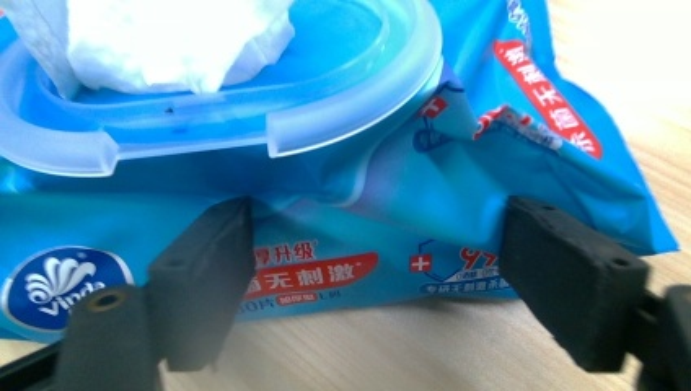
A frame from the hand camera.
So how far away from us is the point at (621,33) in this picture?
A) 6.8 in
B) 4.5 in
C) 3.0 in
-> A
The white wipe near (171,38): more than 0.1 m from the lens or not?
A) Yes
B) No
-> B
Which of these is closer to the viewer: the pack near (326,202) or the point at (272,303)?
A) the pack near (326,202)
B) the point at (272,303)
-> A
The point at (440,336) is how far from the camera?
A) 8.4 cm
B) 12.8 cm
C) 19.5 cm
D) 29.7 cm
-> B
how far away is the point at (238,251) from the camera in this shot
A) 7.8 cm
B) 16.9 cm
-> A
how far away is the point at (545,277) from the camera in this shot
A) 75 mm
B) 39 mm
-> A
